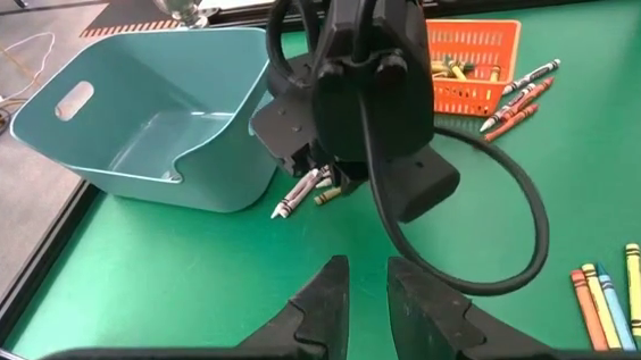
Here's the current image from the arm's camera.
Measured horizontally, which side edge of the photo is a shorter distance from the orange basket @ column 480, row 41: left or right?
Right

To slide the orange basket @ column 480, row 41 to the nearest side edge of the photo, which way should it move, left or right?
Right

